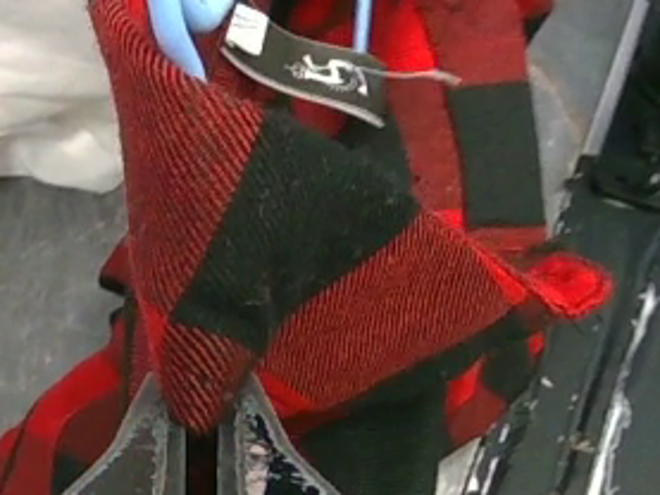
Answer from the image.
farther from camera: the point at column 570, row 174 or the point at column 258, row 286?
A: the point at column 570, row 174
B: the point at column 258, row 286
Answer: A: the point at column 570, row 174
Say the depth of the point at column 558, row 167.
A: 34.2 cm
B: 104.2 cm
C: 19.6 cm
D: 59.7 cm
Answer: D: 59.7 cm
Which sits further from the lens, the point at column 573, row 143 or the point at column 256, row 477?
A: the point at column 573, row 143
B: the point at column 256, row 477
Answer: A: the point at column 573, row 143
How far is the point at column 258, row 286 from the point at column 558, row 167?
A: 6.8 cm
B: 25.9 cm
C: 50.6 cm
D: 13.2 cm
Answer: C: 50.6 cm
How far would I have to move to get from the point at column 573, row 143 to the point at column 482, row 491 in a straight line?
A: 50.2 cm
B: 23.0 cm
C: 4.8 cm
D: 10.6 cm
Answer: B: 23.0 cm
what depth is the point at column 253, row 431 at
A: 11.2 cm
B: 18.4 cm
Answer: A: 11.2 cm
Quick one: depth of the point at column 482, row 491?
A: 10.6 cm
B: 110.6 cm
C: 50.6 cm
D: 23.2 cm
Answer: C: 50.6 cm
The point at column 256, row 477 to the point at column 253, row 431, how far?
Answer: 1.5 cm
